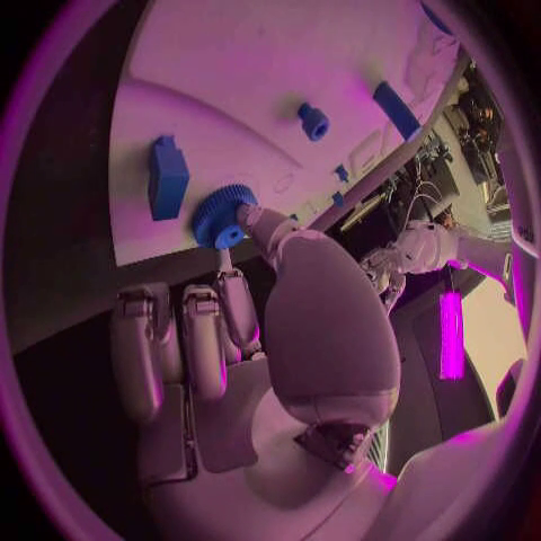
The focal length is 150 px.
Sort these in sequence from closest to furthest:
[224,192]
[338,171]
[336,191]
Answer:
[224,192] → [338,171] → [336,191]

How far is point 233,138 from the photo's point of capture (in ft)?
0.246

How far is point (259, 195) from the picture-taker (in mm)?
146

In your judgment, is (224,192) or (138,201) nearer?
(138,201)

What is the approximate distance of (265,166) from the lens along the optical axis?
4.41 inches

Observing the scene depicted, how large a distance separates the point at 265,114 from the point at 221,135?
0.084 feet

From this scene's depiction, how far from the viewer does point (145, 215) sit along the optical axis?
0.080 m

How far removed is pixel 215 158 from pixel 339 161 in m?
0.168

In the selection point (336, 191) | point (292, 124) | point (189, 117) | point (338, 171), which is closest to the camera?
point (189, 117)

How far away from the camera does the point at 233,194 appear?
108 millimetres

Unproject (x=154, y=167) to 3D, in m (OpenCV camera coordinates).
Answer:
(-0.044, -0.033, 0.046)

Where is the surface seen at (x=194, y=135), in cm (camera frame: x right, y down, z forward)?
(-3.6, -5.4, 6.0)

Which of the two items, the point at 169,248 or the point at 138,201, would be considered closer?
the point at 138,201

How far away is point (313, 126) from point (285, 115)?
1.6 cm

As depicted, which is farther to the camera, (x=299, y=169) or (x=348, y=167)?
(x=348, y=167)

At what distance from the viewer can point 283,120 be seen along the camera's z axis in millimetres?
69

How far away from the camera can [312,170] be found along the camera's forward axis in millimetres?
157

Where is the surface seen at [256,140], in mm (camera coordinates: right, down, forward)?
(-6, -67, 85)

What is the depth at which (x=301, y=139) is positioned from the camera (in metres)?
0.091

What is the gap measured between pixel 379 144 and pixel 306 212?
0.531ft

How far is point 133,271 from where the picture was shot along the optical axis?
0.120m

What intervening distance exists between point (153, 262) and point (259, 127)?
0.484 feet
